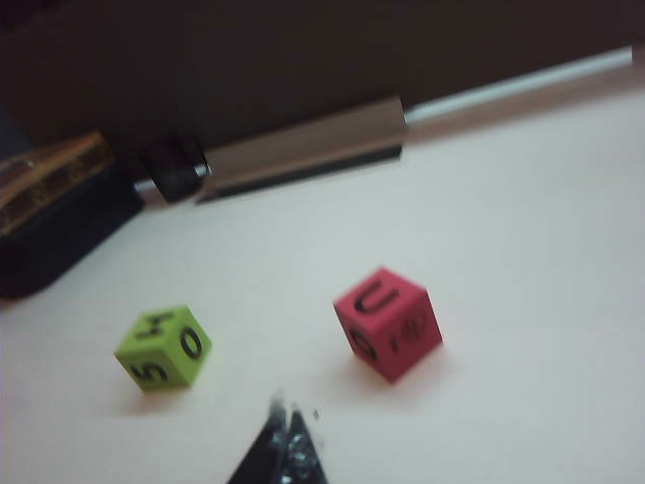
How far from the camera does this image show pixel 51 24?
79.2 centimetres

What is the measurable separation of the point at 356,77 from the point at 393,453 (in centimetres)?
57.9

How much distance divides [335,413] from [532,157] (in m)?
0.37

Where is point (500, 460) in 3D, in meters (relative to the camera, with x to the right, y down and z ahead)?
(0.099, 0.122, 0.259)

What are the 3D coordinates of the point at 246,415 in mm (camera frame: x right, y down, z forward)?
(-58, 133, 360)

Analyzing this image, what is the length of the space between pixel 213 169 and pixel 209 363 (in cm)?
50.8

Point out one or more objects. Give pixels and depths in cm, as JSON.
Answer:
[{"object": "green block", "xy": [162, 347], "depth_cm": 39.1}]

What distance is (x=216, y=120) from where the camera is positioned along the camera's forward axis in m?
0.84

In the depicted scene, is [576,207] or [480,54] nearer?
[576,207]

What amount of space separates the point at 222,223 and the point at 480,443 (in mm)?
525

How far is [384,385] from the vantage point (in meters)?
0.33

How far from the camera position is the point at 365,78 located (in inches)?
28.27

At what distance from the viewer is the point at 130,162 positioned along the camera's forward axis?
94.1 centimetres

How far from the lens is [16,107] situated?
3.017ft

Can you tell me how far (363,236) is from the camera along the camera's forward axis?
519 mm

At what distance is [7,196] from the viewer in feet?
2.42

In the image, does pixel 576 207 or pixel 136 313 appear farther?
pixel 136 313

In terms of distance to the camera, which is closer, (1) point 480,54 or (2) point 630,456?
(2) point 630,456
